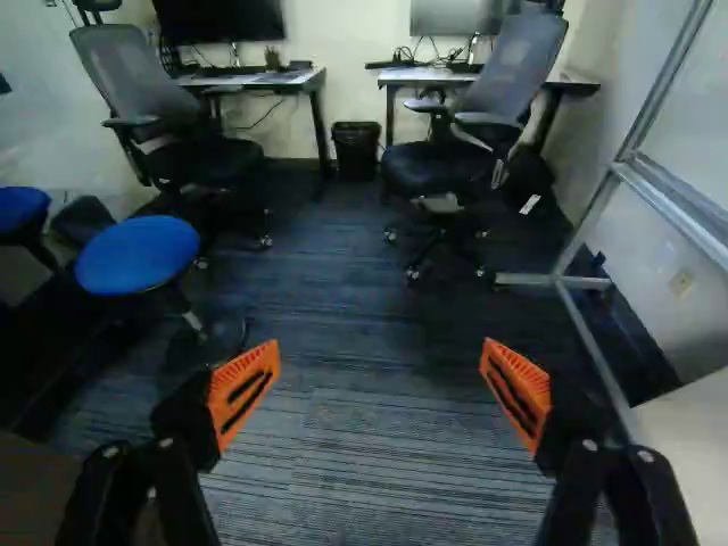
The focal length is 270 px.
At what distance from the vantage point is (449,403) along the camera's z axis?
100.4cm

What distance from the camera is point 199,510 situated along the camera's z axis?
8.1cm

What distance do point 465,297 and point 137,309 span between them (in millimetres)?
1608

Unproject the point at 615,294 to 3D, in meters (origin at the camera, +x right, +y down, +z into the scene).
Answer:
(1.154, 0.049, 1.282)

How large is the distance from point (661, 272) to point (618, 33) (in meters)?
1.252

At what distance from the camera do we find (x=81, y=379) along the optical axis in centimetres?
105.9

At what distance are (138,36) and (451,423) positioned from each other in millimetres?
2185

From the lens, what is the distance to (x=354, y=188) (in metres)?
2.183

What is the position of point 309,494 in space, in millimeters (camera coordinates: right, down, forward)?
(-197, 643, 822)

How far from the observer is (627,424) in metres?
0.859

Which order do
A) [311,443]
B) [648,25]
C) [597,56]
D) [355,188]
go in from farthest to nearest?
1. [355,188]
2. [597,56]
3. [648,25]
4. [311,443]

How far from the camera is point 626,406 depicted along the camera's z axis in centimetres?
89.0

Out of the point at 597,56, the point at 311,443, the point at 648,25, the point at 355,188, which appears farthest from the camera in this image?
the point at 355,188

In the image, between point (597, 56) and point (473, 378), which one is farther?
point (597, 56)

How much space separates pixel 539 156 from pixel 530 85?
3.843ft

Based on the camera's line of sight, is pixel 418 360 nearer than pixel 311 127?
Yes

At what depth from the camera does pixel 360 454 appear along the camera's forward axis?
2.932 ft

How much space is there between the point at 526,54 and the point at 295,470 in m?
1.688

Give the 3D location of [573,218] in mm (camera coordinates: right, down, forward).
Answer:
(1235, -403, 1669)

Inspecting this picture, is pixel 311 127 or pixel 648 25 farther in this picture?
pixel 311 127

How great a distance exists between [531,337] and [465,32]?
1.828 metres

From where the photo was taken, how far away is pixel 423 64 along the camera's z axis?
1.793 m

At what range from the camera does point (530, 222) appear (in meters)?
1.822
